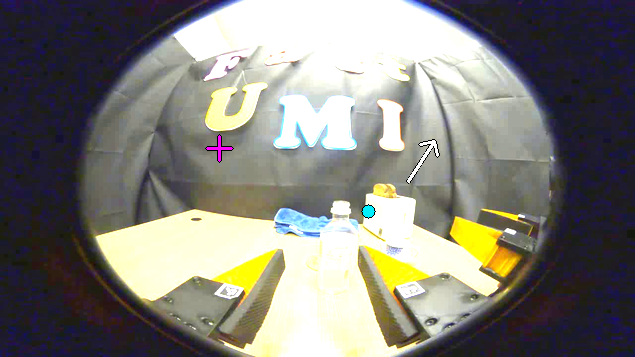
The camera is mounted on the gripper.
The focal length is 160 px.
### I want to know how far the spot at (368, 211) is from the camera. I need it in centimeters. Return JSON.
{"answer_cm": 64.1}

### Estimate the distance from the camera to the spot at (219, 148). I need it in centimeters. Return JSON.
{"answer_cm": 64.9}

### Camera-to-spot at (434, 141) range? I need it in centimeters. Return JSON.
{"answer_cm": 64.4}

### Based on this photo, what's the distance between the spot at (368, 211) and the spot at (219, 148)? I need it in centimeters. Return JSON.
{"answer_cm": 76.6}

